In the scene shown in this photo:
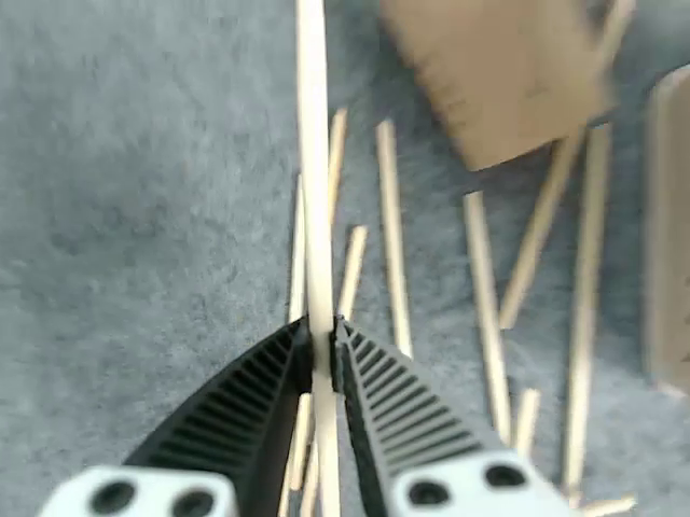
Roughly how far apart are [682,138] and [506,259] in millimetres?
85

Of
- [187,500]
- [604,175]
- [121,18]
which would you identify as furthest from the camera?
[121,18]

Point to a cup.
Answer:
(501, 75)

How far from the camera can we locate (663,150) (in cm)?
20.3

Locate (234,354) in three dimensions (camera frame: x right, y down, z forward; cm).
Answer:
(-5.8, 5.1, 25.5)

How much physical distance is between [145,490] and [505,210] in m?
0.186

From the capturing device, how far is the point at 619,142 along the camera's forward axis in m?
0.206

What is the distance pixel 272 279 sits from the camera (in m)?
0.245

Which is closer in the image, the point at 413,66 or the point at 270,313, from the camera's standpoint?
the point at 413,66

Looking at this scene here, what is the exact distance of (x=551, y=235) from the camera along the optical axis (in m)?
0.216

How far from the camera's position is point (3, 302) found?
0.915ft

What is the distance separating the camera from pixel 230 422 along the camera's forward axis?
9.3 centimetres

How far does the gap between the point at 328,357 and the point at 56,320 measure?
0.696ft

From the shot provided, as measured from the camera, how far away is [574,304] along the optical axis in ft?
0.718

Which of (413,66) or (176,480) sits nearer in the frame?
(176,480)

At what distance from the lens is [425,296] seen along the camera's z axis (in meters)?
0.231

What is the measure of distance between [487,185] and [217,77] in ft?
0.453

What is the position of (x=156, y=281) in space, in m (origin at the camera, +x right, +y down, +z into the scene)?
(-0.099, 0.013, 0.258)
